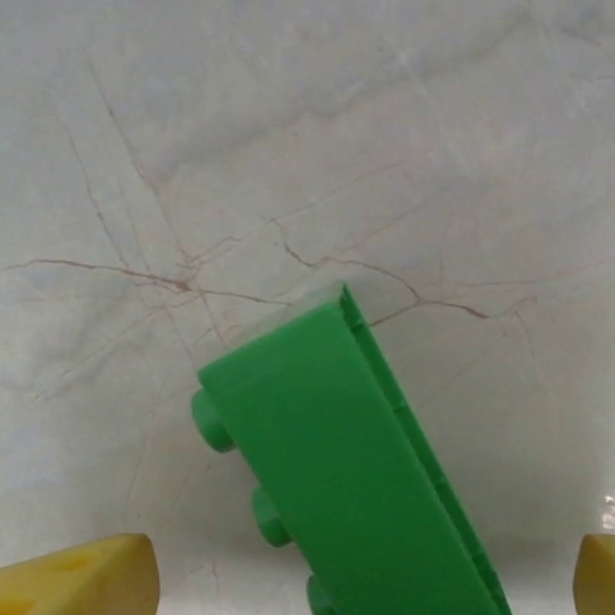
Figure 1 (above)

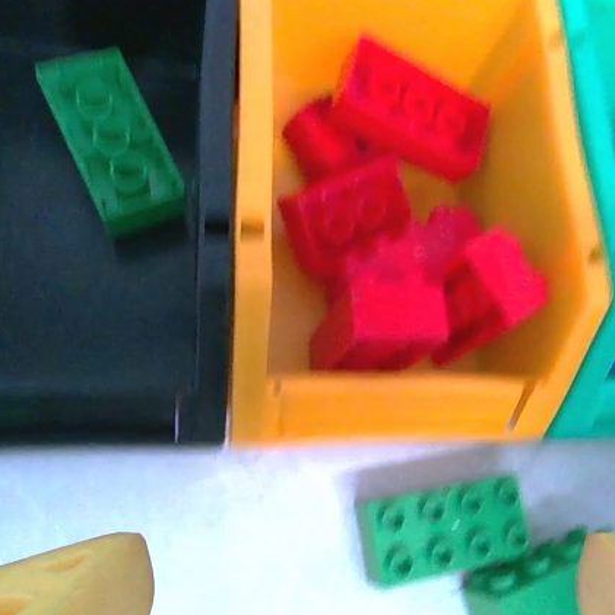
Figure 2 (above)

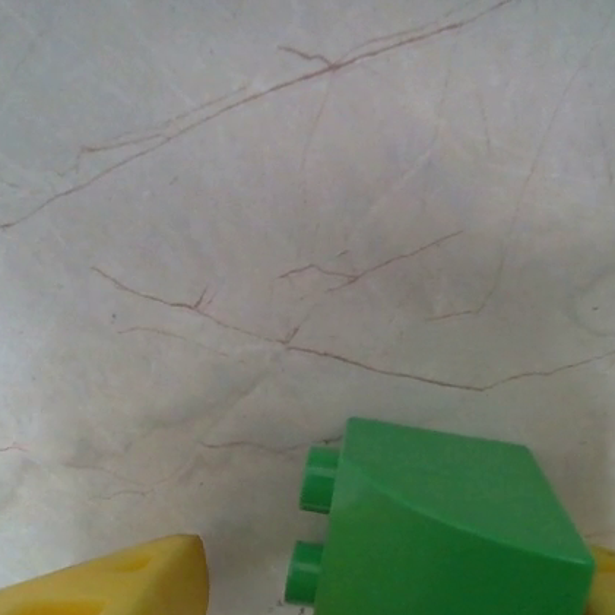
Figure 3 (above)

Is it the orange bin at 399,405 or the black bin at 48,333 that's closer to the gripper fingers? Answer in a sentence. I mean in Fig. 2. The hand is nearer to either the orange bin at 399,405 or the black bin at 48,333, and that one is the orange bin.
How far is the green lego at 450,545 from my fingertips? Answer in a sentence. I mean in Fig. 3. From the end effector fingertips to the green lego at 450,545 it is 1.4 inches.
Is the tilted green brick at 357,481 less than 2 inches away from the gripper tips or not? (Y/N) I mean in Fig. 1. Y
